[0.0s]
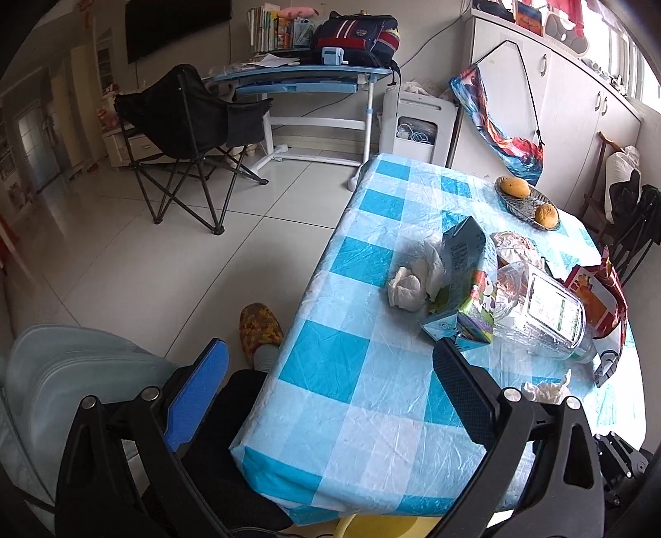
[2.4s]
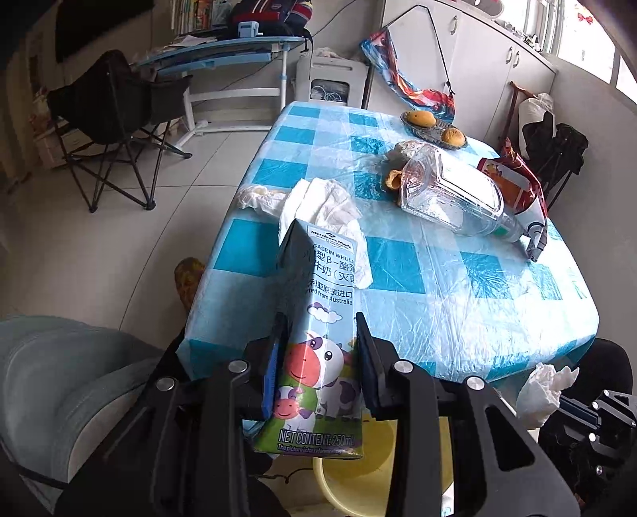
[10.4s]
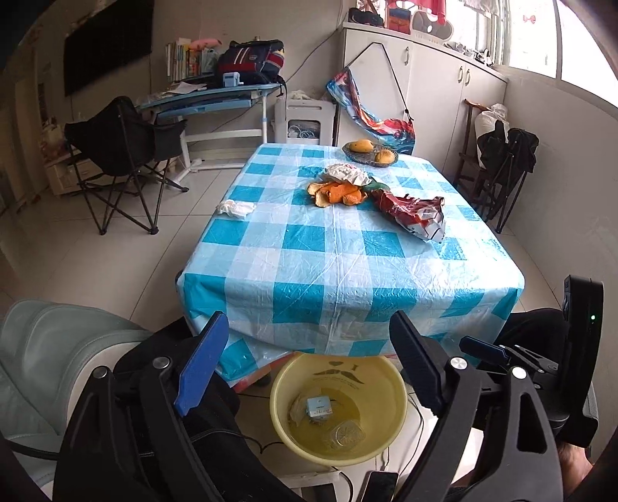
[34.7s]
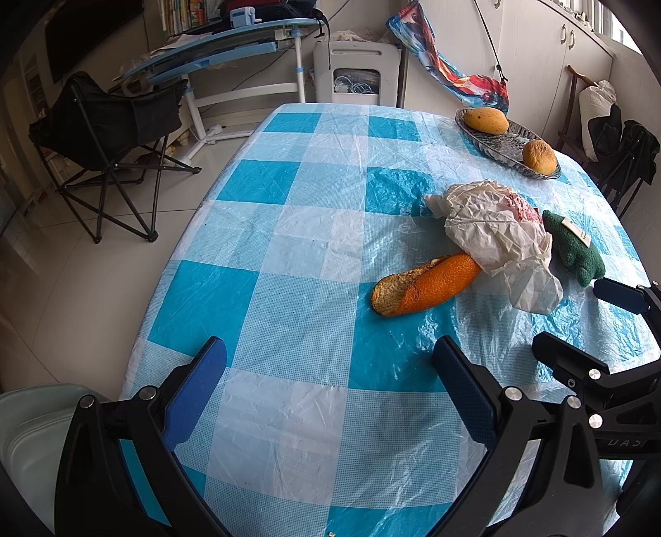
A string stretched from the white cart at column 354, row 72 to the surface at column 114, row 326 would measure 127.4 cm.
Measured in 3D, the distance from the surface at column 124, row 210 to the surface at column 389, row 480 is 128.8 cm.
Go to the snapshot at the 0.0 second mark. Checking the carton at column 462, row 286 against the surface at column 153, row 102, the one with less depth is the carton at column 462, row 286.
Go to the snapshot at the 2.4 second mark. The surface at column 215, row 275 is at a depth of 17.1 cm.
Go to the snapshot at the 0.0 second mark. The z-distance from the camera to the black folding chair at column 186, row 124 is 62.6 cm.
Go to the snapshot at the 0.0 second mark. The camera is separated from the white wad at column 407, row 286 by 21.5 cm.
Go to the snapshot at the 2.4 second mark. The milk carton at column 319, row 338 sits 10.0 cm from the camera.
